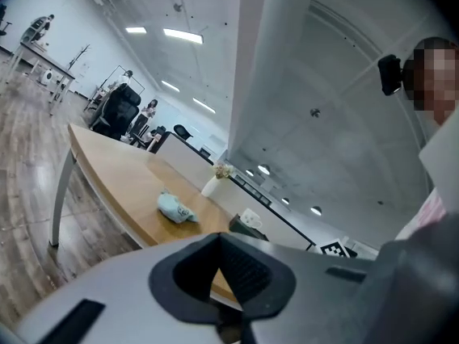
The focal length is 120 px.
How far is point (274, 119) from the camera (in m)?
3.498
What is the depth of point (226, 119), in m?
5.358
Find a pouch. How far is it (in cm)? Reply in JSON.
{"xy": [176, 207], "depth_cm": 34.2}
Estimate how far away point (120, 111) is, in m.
1.263
